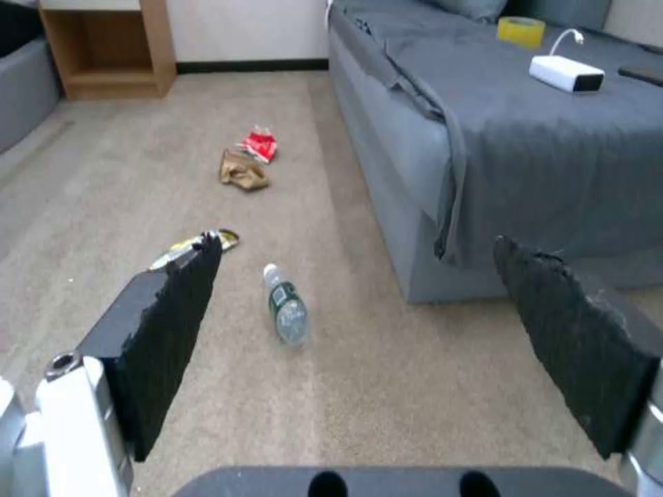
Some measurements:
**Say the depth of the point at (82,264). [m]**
Its depth is about 0.776 meters.

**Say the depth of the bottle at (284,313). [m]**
Its depth is about 0.610 meters.

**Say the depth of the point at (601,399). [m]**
Its depth is about 0.084 meters.

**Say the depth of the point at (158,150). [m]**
Its depth is about 1.187 meters.

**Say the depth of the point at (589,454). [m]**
Its depth is about 0.528 meters.

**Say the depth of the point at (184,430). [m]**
Its depth is about 0.533 meters.

